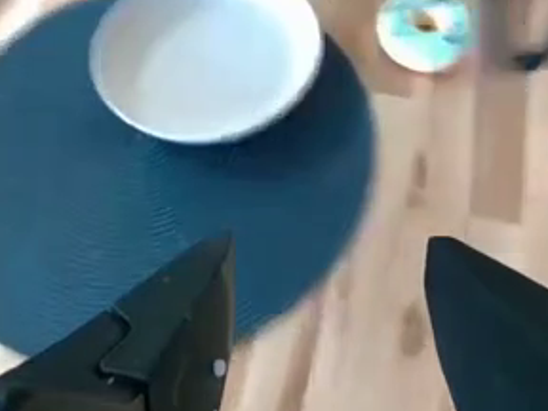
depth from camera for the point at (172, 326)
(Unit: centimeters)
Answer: Around 7.1 cm.
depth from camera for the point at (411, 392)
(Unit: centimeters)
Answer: Around 42.7 cm.
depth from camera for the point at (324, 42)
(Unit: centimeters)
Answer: Around 56.7 cm.
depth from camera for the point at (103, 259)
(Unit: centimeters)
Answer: Around 48.3 cm.
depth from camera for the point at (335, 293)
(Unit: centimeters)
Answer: Around 46.3 cm.
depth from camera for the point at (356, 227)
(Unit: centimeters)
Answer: Around 48.3 cm.
